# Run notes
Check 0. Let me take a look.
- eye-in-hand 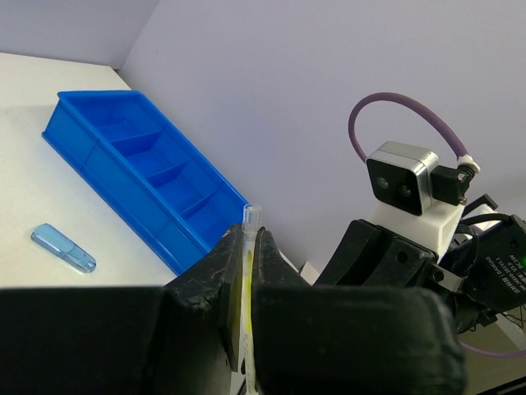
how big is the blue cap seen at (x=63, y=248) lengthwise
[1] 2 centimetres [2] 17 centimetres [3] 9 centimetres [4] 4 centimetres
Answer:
3
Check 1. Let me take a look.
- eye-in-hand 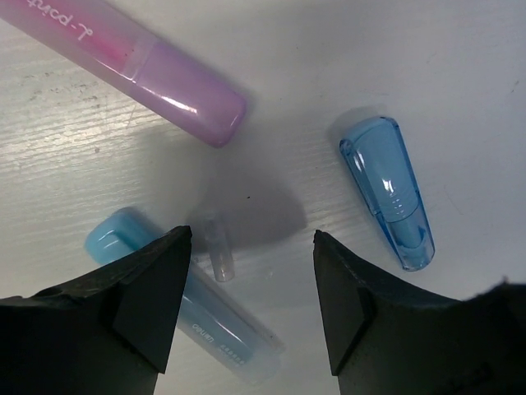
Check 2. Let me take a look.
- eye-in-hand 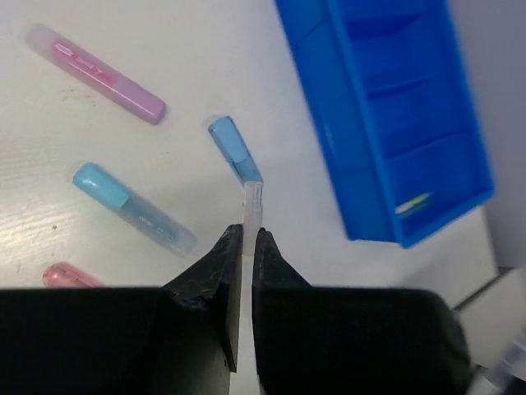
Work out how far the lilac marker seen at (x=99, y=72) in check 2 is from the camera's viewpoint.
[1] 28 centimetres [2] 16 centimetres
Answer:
1
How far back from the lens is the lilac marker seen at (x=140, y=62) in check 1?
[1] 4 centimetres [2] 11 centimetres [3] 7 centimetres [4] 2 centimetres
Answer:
2
